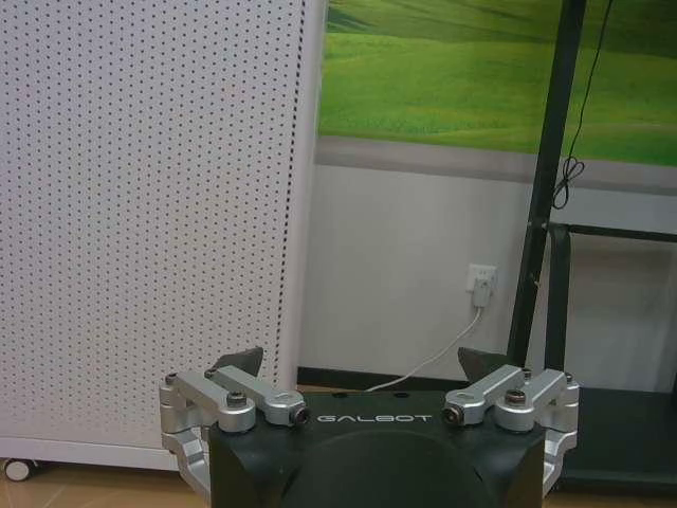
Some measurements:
**Question:** in the picture how much farther away the spot at (x=492, y=311) is than the spot at (x=93, y=361)
In m, please.
**Answer:** 0.53

**Question:** Next: depth of the spot at (x=388, y=161) minus depth of the spot at (x=178, y=57). In m, please.
**Answer:** 0.54

**Question:** Estimate how far the spot at (x=622, y=181) lies from the spot at (x=495, y=18) in the physical scene. In m, please.
**Answer:** 0.61

**Question:** The spot at (x=495, y=18) — depth in m?
**Answer:** 1.16

**Question:** what is distance of the spot at (x=330, y=207) to the camera
In m, please.
**Answer:** 1.25

